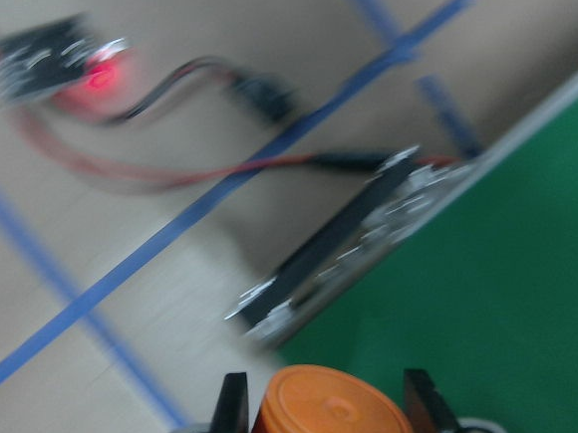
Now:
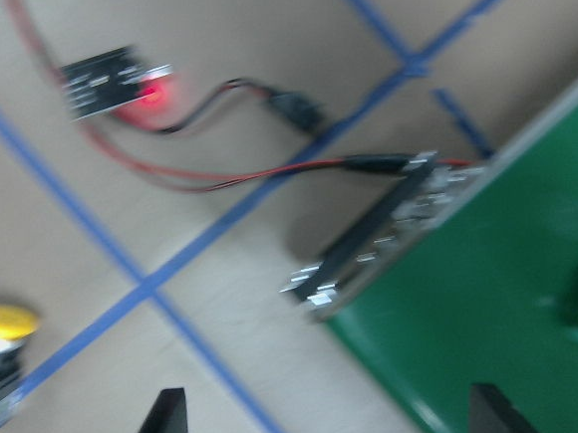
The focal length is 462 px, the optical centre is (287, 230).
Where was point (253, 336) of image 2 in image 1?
[199, 363]
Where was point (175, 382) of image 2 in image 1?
[108, 417]
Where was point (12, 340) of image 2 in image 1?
out of view
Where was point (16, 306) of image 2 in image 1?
out of view
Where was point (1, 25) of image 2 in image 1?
out of view
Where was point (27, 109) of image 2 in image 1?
out of view
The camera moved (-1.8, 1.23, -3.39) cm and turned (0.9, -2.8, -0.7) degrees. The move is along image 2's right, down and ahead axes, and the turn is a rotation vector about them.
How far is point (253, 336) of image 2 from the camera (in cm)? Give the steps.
Same point in image 1: (199, 363)
Lens distortion: small
Without the rotation = (199, 363) rotated by (-0.9, 2.8, 0.7) degrees = (220, 369)
Shift in x = 220 − 253 = -33 px
Pixels from centre = 220 − 287 = -67 px
Depth = (focal length × move right − pixels from centre × move ahead) ÷ shift = (462 × (-1.8) − (-67) × (-3.39)) ÷ (-33) = (-831.6 − 227.13) ÷ (-33) = -1058.73 ÷ (-33) = 32.1 cm
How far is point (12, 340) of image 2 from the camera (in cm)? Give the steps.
Same point in image 1: out of view, so can't triangulate
Estimated depth ≈ 29.1 cm
